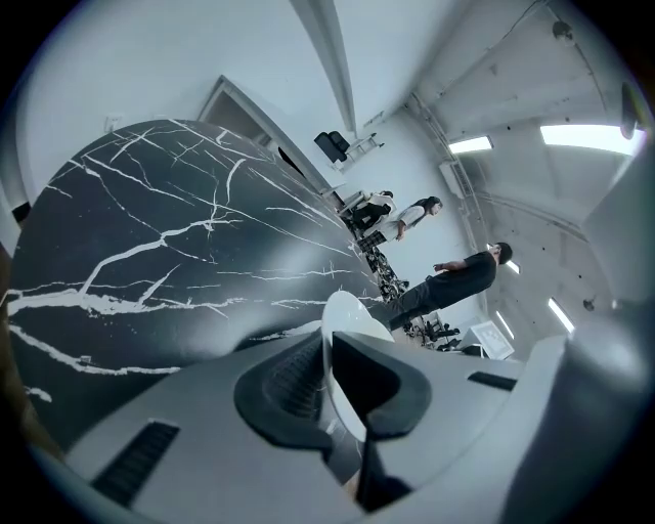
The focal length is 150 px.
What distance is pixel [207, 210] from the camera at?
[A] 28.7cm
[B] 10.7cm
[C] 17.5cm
[C] 17.5cm
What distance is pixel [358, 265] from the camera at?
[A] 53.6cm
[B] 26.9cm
[A] 53.6cm
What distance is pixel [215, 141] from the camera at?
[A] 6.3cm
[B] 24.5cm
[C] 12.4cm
[B] 24.5cm
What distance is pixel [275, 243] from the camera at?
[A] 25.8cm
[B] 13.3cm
[A] 25.8cm
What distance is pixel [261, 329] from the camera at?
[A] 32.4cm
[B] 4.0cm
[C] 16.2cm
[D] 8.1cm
[C] 16.2cm
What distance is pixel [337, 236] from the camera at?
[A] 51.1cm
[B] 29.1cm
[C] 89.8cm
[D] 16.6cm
[A] 51.1cm
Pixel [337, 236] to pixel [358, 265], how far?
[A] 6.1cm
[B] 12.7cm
[B] 12.7cm
